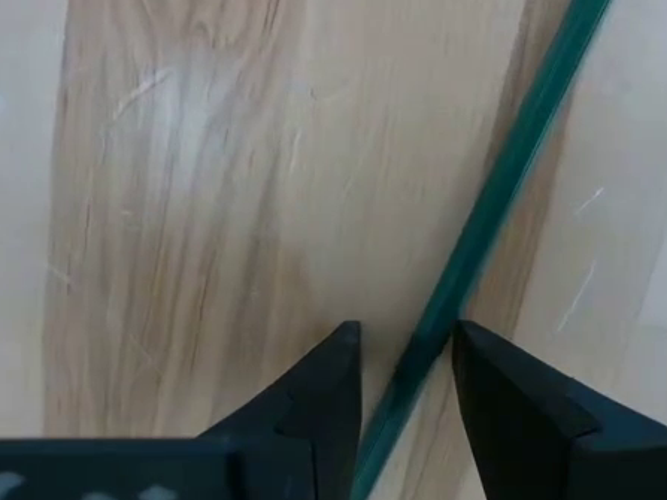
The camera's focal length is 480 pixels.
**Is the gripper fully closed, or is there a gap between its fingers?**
Open, with a gap.

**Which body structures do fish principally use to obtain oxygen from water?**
Fish principally use their gills to obtain oxygen from water.

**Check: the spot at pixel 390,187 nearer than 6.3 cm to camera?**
Nope

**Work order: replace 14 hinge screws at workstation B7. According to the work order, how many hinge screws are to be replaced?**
14 hinge screws

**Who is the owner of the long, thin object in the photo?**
The photo cannot show this.

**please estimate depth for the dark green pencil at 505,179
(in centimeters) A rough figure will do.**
9 cm.

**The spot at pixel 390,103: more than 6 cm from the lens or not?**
Yep

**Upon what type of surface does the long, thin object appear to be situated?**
The long, thin object is situated on or just above a wooden surface.

